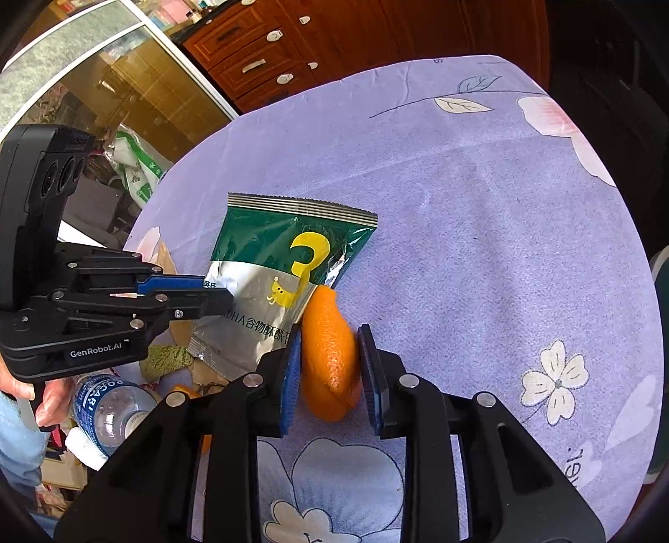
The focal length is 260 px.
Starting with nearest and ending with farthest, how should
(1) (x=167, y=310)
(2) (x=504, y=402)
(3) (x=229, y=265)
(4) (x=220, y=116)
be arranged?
(2) (x=504, y=402) → (1) (x=167, y=310) → (3) (x=229, y=265) → (4) (x=220, y=116)

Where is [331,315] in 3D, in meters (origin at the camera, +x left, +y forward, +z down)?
(0.000, 0.116, 0.021)

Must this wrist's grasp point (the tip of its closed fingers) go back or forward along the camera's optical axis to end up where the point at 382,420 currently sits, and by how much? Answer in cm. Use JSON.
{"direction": "back", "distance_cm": 6.4}

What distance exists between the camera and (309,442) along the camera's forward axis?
115mm

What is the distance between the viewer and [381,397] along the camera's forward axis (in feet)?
0.237

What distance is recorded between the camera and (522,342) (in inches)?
3.62

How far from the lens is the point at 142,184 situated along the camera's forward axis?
2.867ft

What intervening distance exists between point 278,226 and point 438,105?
170mm

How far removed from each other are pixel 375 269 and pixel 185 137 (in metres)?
1.042

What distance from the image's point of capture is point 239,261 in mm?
142

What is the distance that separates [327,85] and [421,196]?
0.735ft

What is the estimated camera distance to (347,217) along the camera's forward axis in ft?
0.443

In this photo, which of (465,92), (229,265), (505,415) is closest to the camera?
(505,415)

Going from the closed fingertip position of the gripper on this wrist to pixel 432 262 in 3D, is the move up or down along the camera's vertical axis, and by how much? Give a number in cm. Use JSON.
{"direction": "up", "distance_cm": 4.0}

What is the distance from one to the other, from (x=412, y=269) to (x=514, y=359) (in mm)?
72

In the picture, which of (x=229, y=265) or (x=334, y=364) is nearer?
(x=334, y=364)

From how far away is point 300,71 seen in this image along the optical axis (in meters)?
0.907

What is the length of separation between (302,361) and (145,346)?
0.075 m

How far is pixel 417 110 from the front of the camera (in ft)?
0.588

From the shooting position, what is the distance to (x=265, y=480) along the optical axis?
11.2cm

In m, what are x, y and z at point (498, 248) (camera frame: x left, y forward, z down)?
(-0.087, 0.114, -0.011)

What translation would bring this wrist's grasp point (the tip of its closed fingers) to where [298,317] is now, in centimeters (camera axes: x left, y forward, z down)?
(1.8, 0.1, -1.1)

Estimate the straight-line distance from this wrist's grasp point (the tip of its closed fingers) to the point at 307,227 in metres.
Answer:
0.060

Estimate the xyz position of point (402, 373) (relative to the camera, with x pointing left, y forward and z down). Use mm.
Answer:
(-25, 83, 37)

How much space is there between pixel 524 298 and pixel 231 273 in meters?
0.161

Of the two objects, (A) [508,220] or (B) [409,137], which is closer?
(A) [508,220]

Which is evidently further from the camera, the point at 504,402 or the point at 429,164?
the point at 429,164
